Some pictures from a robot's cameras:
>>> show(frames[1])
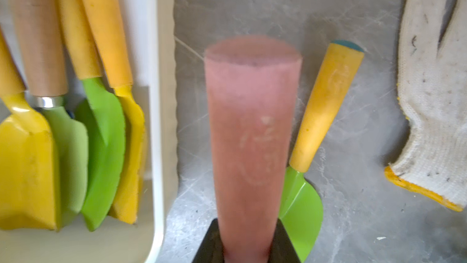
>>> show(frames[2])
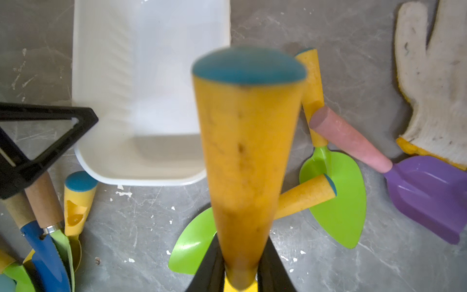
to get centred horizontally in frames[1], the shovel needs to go right.
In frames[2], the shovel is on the right.
